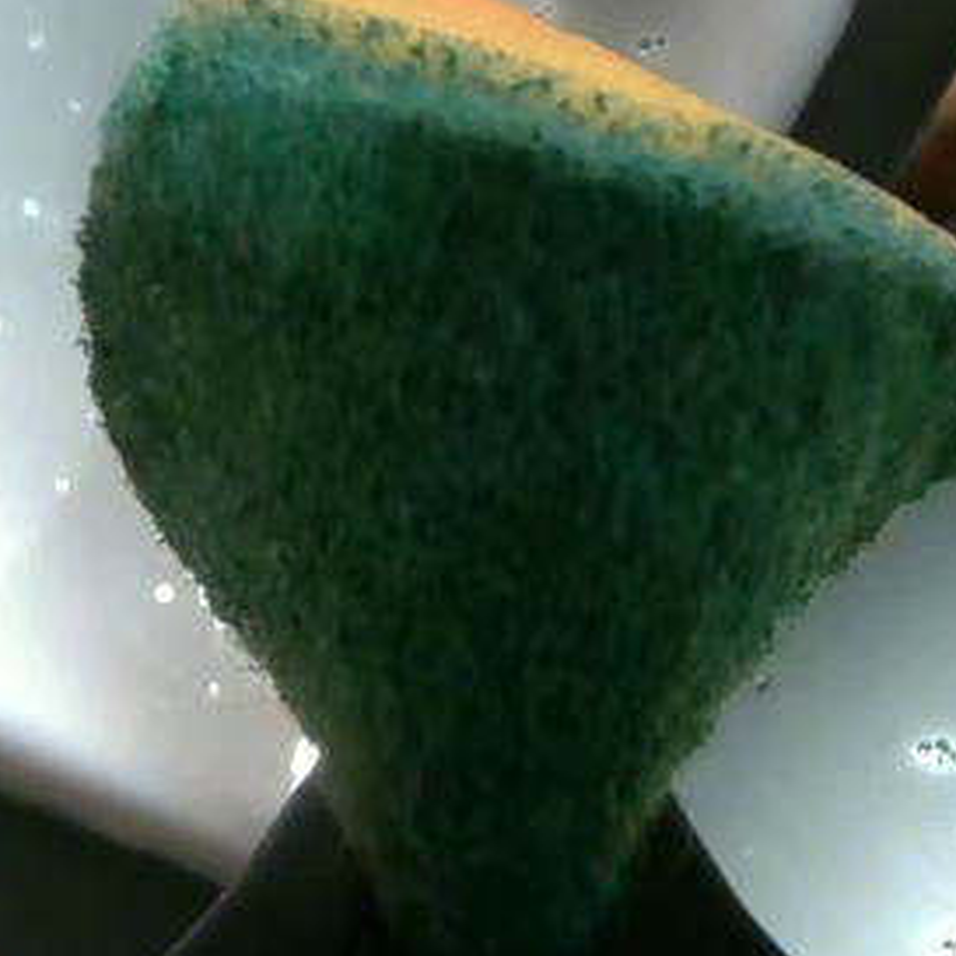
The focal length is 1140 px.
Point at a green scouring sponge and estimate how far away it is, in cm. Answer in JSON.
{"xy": [548, 358], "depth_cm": 6.4}
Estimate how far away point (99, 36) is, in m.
0.222
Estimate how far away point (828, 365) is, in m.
0.068
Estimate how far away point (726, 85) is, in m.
0.229
